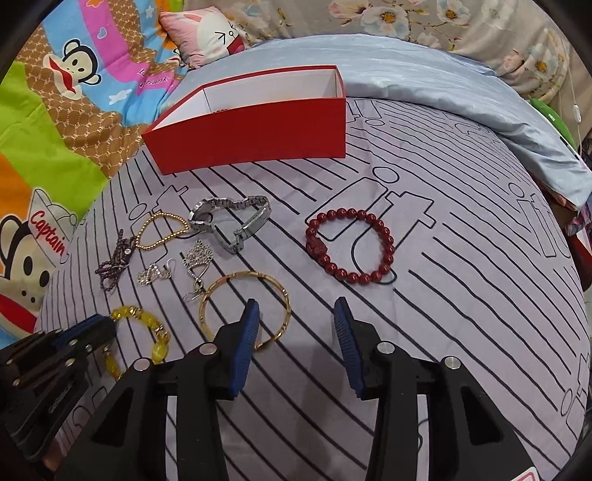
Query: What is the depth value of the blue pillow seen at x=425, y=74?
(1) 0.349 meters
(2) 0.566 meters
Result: 1
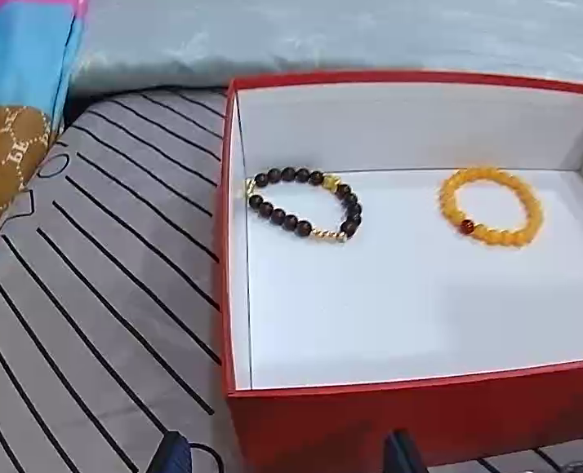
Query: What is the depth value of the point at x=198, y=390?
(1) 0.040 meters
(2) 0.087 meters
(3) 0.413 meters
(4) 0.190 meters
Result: 4
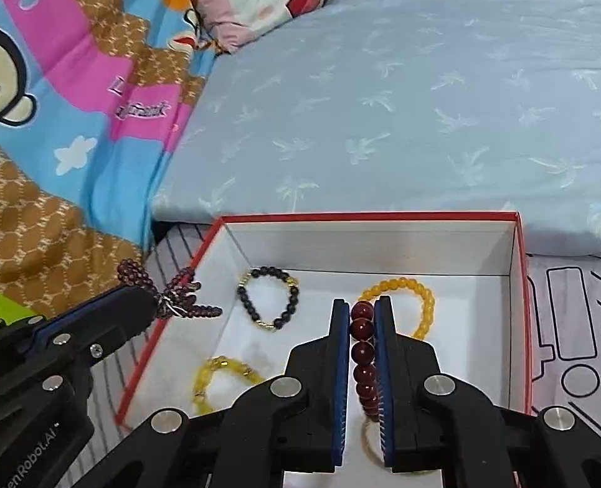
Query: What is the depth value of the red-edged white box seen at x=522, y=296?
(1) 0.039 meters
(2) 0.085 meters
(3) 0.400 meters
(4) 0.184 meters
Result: 4
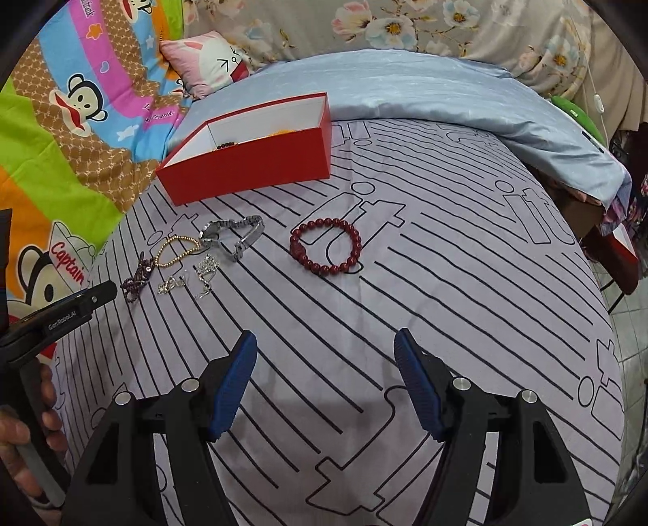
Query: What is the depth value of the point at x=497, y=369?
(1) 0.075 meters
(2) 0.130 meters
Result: 2
